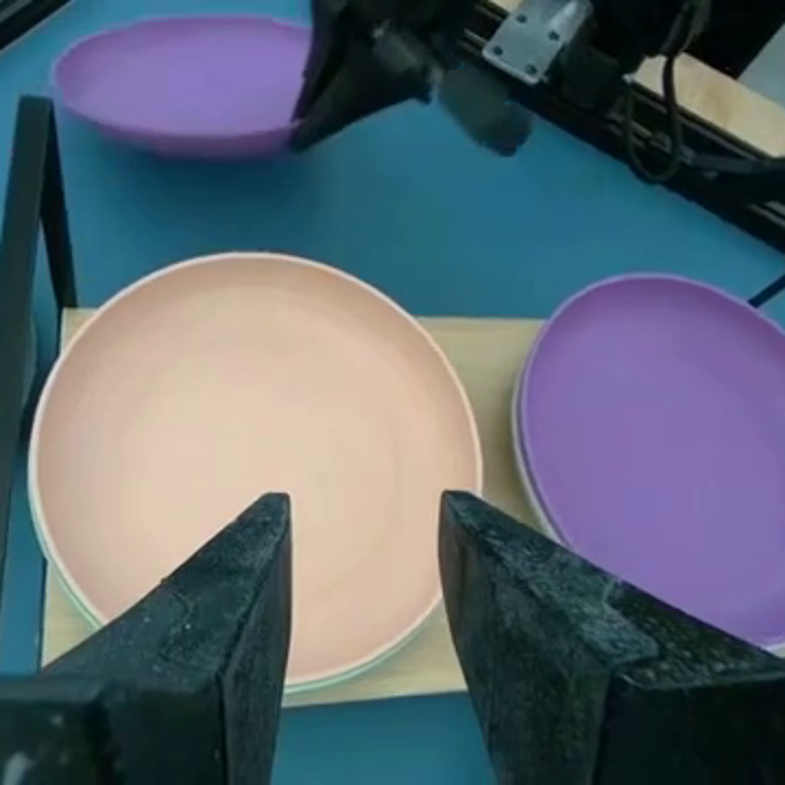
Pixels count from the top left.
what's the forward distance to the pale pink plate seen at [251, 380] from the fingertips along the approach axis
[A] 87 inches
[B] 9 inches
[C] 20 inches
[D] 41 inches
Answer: B
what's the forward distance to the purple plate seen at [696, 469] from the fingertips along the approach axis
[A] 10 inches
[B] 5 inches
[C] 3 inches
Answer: A
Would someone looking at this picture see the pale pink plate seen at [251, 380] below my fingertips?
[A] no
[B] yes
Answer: A
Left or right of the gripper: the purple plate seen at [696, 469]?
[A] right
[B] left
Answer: A
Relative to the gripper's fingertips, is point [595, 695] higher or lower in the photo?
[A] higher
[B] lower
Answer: B
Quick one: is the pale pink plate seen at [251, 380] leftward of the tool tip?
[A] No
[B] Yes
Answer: B
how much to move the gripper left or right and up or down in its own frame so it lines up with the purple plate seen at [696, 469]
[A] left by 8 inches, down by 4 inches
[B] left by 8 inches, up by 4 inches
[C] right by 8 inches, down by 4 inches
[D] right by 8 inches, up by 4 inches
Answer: C
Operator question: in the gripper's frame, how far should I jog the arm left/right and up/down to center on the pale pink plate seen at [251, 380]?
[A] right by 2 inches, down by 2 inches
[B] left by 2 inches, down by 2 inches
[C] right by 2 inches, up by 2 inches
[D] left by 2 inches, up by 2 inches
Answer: B
